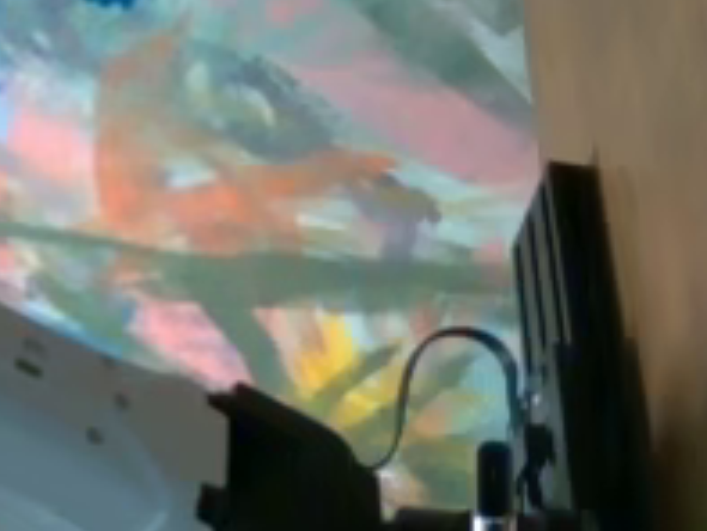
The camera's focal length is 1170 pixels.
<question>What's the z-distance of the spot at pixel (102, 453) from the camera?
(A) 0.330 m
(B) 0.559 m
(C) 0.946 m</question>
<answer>(A)</answer>
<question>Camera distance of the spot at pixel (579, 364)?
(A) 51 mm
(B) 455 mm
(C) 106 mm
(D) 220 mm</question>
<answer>(B)</answer>
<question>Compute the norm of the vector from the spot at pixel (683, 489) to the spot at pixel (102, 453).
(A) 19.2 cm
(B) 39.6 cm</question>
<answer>(A)</answer>
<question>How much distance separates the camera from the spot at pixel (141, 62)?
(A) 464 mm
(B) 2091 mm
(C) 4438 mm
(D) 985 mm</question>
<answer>(D)</answer>
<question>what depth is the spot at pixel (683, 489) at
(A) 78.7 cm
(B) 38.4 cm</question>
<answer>(B)</answer>
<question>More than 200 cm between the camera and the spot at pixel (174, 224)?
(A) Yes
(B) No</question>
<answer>(B)</answer>
